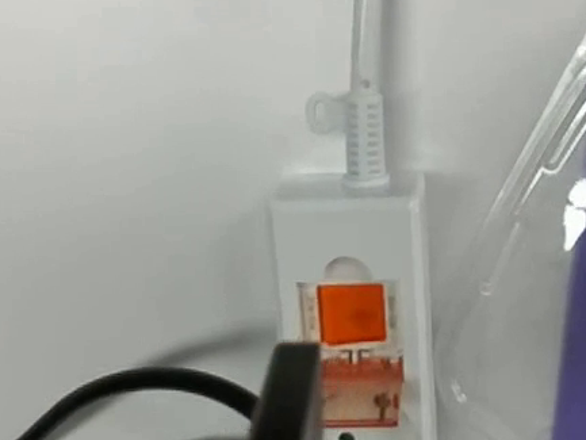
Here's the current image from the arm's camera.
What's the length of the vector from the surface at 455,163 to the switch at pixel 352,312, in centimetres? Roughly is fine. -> 6 centimetres
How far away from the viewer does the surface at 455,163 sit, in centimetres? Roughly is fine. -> 34 centimetres
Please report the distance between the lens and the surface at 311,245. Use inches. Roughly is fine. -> 12 inches
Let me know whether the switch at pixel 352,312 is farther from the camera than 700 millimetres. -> no
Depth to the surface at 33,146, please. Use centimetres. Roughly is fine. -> 36 centimetres
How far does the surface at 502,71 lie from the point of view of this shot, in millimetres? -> 328 millimetres
